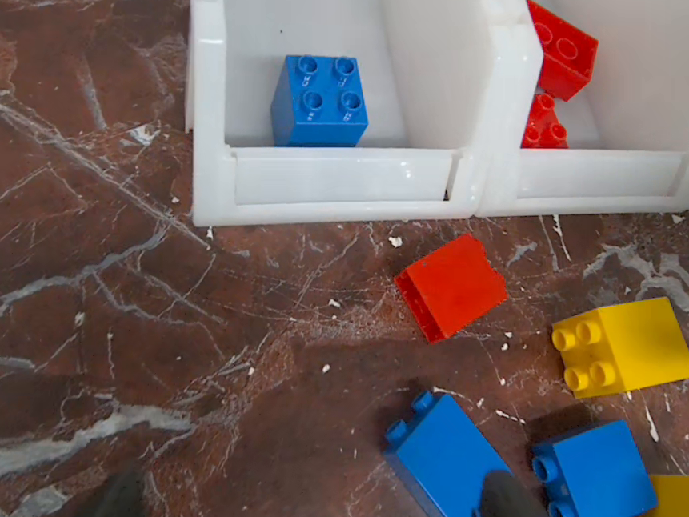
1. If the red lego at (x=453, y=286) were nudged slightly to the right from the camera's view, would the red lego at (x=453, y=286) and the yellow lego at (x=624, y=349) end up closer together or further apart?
closer together
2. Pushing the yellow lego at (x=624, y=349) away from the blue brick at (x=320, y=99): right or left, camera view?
right
